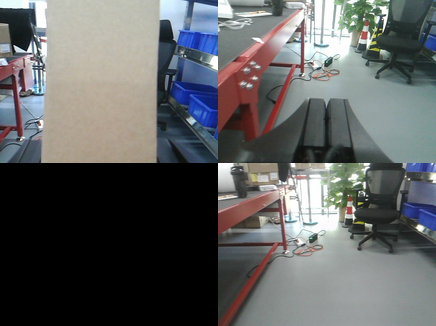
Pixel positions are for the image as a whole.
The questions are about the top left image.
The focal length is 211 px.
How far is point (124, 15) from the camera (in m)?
0.081
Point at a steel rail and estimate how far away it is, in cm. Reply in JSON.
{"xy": [191, 123], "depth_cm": 187.3}
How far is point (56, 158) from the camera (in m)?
0.079
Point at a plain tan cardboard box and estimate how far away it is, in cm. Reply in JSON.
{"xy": [101, 102], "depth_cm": 8.0}
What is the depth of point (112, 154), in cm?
7.9
